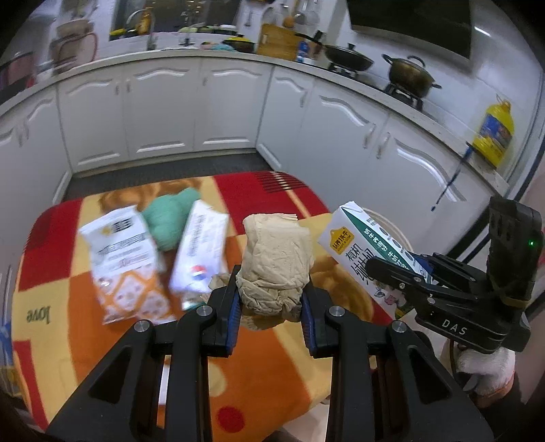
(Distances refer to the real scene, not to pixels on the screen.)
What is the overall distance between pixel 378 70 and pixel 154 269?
1577 millimetres

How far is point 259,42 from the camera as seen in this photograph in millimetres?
1110

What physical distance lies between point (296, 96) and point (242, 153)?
66.3 centimetres

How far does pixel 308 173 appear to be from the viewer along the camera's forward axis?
1050mm

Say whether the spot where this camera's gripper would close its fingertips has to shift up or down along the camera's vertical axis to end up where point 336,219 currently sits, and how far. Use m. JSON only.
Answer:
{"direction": "up", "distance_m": 0.037}

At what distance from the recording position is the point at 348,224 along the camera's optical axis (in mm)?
176

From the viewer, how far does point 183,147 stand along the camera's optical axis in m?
1.257

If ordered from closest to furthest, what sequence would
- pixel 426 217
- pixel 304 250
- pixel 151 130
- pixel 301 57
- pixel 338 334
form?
1. pixel 338 334
2. pixel 304 250
3. pixel 426 217
4. pixel 151 130
5. pixel 301 57

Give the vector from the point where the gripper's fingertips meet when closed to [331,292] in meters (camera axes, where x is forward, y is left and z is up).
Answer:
(0.133, -0.084, -0.059)

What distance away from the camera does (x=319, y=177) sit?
98.1cm

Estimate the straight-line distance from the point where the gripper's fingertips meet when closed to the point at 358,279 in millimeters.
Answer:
97

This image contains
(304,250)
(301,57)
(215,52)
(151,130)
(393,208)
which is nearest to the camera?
(304,250)

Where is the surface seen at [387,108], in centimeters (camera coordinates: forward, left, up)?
(57.2, -41.1, 39.8)

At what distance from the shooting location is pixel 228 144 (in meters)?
1.403

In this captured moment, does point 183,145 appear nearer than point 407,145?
No

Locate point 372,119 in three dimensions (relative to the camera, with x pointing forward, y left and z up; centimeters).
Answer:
(64.1, -37.9, 38.0)

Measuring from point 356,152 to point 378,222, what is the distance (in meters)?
0.345

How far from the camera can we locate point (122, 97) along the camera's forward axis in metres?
0.806

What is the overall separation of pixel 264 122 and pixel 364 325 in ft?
4.810

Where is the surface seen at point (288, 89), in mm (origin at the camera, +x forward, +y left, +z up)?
(1023, -106, 762)

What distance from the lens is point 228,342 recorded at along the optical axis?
0.067 m

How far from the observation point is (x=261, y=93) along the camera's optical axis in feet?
3.974

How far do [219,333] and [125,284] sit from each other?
0.548 ft

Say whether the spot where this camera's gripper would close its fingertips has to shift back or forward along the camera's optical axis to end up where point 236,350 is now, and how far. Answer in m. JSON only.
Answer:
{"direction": "forward", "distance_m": 0.057}

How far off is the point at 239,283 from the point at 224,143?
145.1 centimetres

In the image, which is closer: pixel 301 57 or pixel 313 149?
pixel 313 149
